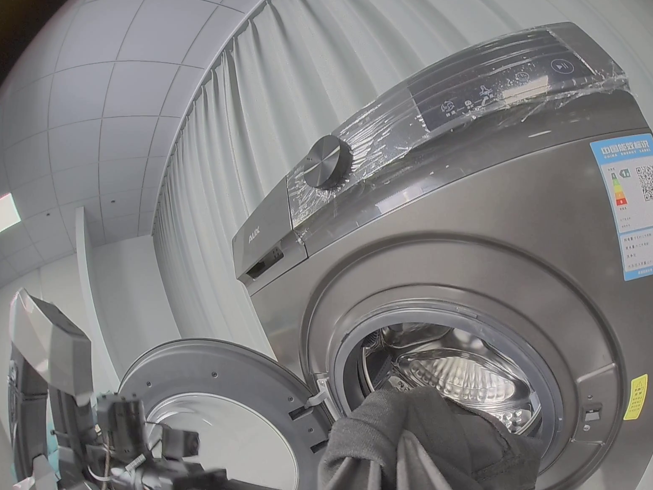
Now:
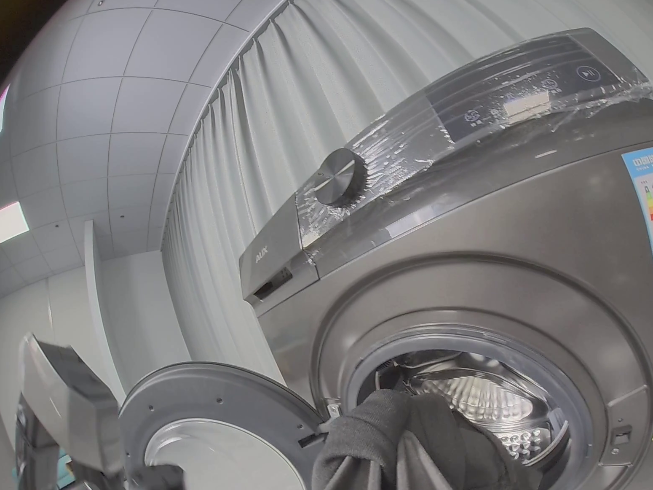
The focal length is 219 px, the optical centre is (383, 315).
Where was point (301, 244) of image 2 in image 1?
[291, 224]
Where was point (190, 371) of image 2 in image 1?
[185, 347]
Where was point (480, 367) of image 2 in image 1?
[465, 347]
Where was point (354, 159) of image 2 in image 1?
[340, 145]
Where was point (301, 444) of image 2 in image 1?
[291, 416]
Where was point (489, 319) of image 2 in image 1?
[462, 295]
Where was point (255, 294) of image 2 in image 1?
[248, 273]
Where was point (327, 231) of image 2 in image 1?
[315, 212]
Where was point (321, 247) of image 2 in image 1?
[310, 227]
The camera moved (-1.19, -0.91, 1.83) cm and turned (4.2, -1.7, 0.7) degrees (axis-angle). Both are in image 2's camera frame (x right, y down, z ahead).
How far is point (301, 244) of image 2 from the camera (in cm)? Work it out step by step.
In image 1: (291, 224)
Lens distortion: too large to triangulate
Depth ≈ 24.1 cm
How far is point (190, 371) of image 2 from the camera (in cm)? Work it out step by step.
In image 1: (185, 347)
Lens distortion: too large to triangulate
Depth ≈ 25.4 cm
